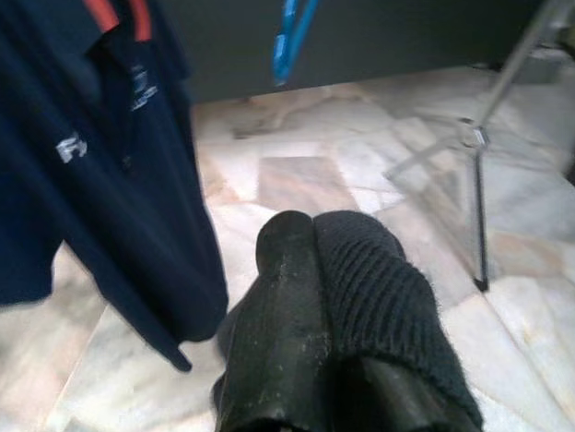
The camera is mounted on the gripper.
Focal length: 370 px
Do you think the spot at (477, 272) or the spot at (440, 195) is closer to the camera?
a) the spot at (477, 272)
b) the spot at (440, 195)
-> a
Do you think the spot at (379, 168) or the spot at (107, 152) is closer to the camera?
a) the spot at (379, 168)
b) the spot at (107, 152)
-> b
Less than 100 centimetres from the camera: is that where the spot at (532, 408) is?
a) No
b) Yes
-> b
Quick sanity check: the spot at (99, 419) more than 27 centimetres out from the camera?
a) No
b) Yes
-> b
What distance separates the spot at (379, 168) from the spot at (77, 340)?
a) 9.4 centimetres
b) 19.8 centimetres
c) 41.6 centimetres
d) 87.5 centimetres
-> d
